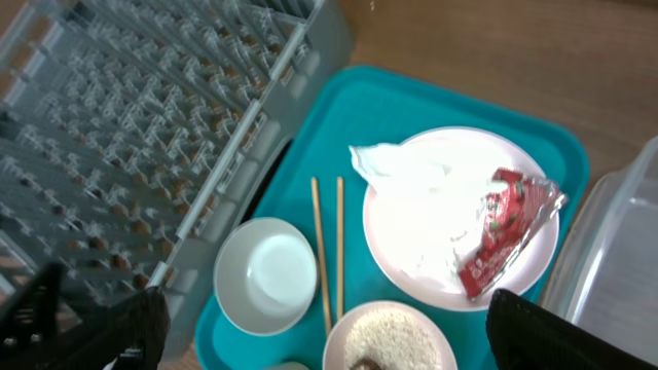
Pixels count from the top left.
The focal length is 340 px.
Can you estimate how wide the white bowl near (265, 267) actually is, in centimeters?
11.3 centimeters
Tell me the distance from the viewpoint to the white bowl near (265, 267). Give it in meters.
0.400 meters
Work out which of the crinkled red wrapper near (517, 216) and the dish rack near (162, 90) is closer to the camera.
The crinkled red wrapper
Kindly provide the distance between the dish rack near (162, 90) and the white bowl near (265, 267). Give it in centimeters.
32.2 centimeters
